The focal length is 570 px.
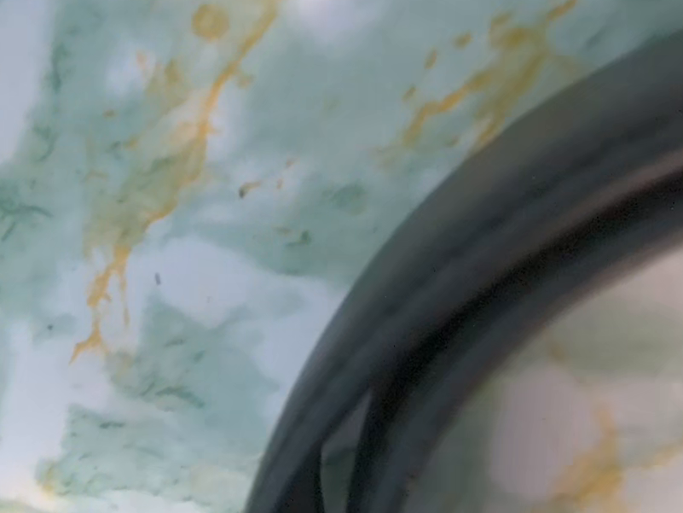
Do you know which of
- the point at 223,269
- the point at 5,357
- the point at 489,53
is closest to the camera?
the point at 489,53

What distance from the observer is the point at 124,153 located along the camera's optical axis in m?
0.088

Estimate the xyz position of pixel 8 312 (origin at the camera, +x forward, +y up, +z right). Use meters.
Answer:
(0.108, -0.010, -0.062)

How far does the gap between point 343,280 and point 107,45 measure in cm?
4.6

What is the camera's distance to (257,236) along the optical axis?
0.087 metres

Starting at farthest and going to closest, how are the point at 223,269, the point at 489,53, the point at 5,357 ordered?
the point at 5,357 > the point at 223,269 > the point at 489,53

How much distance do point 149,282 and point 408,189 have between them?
46mm

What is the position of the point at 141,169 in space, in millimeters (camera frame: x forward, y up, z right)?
(89, 12, -30)

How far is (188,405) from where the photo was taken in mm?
103

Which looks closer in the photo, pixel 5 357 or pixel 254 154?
pixel 254 154

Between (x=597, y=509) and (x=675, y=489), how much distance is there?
11 mm

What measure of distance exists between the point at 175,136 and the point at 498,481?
0.230 ft

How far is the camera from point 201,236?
90 mm

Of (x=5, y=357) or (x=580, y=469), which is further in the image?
(x=5, y=357)

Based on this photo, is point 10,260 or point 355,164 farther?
point 10,260

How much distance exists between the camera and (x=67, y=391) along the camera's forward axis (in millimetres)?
111

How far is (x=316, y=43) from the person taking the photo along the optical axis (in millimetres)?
75

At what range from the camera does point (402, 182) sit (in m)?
0.077

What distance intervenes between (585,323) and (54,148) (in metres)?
0.083

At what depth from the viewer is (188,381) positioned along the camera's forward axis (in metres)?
0.101

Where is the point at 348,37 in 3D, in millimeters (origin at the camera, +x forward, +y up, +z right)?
(73, 25, 1)

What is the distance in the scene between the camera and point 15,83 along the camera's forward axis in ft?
0.295
